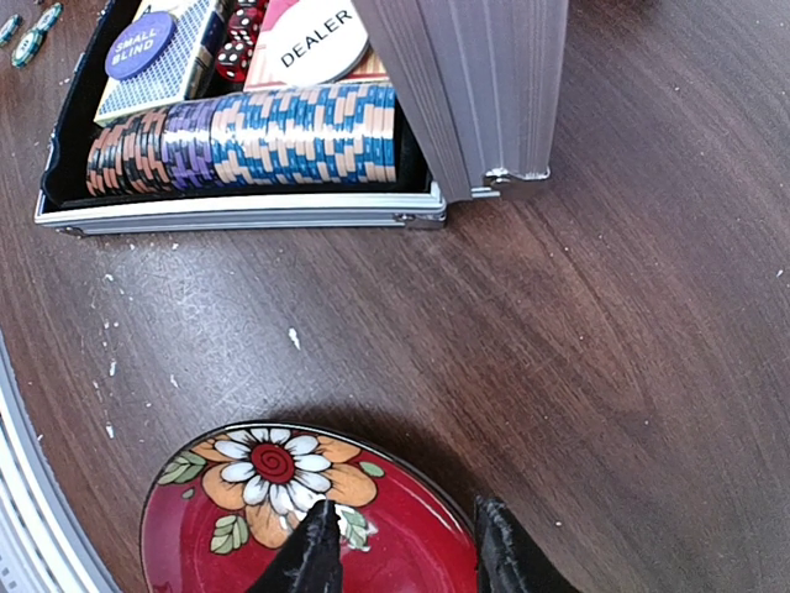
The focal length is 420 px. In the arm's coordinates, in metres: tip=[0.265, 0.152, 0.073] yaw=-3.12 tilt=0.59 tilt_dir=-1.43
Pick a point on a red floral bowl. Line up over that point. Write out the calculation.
Red floral bowl: pixel (231, 494)
Where the gripper would land: (418, 472)
Gap right in the picture ≈ -0.079 m
Gap up in the picture ≈ -0.017 m
Picture right, in the arm's axes = (cos(yaw), sin(yaw)) = (cos(-3.12), sin(-3.12)) = (-1.000, -0.022)
Picture up, in the arm's axes = (-sin(yaw), cos(yaw)) = (0.022, -1.000)
Move = gap right × picture right + gap up × picture up = -0.079 × (-1.000, -0.022) + (-0.017) × (0.022, -1.000) = (0.079, 0.019) m
Goal = tip + move = (0.265, 0.152) + (0.079, 0.019) = (0.344, 0.171) m
Length of the move = √(0.079² + 0.019²) = 0.081 m
Lined up to begin with (within 0.02 m)? 0.081 ≥ 0.02, so no
